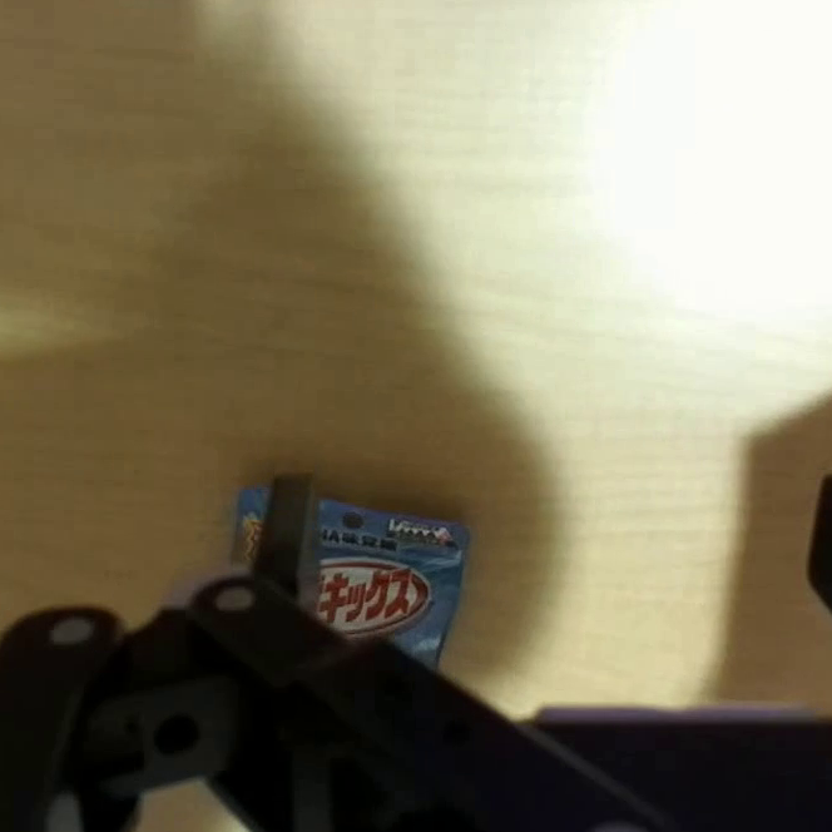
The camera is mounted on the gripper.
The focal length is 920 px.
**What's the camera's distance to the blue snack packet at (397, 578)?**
About 34.0 cm.

